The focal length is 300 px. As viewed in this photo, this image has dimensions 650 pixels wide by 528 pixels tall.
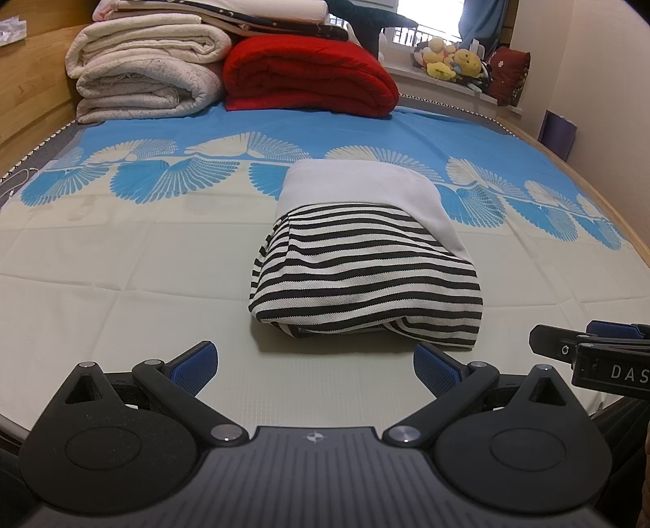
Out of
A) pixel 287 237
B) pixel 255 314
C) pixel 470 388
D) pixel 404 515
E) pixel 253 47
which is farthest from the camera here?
pixel 253 47

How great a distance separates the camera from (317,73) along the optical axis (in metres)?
0.770

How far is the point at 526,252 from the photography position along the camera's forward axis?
459 mm

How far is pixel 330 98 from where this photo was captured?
2.803 ft

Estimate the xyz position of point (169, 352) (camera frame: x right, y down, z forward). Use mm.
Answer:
(-148, 81, 268)

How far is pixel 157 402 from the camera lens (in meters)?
0.070

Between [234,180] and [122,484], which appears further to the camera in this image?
[234,180]

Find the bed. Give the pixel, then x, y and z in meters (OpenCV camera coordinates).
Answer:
(122, 264), at (-0.259, -0.009, 0.340)

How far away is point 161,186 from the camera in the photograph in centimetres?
47.5

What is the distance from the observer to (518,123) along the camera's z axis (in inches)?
52.00

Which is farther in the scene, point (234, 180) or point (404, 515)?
point (234, 180)

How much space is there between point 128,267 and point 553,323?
1.975 ft

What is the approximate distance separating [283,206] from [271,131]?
0.445 meters

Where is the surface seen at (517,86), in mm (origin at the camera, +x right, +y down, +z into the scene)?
(1109, -1031, 1164)

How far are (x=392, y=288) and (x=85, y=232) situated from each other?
0.455 metres

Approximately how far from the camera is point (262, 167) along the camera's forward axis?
55.2cm

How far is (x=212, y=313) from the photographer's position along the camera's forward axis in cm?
30.8

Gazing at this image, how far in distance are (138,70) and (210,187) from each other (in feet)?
2.037
